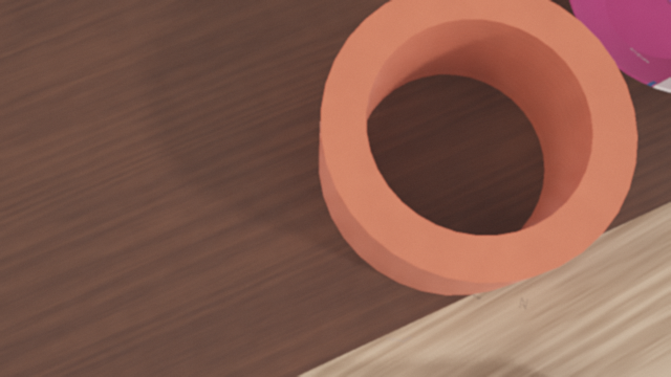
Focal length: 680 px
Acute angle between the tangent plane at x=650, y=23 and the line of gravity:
90 deg
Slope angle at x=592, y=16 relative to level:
38 deg
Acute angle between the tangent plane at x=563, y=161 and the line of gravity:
0 deg
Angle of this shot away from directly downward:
14 deg
